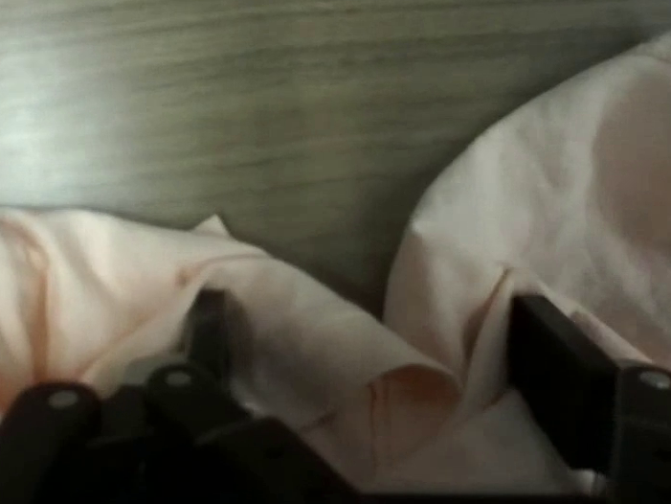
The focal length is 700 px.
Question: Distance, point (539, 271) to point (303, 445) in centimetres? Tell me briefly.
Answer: 9.4 centimetres or so.

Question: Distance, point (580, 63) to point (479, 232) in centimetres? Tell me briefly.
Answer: 5.5 centimetres or so.

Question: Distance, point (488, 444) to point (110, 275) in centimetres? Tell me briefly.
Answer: 9.0 centimetres or so.

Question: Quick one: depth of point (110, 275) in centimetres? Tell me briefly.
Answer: 15.9 centimetres from the camera.

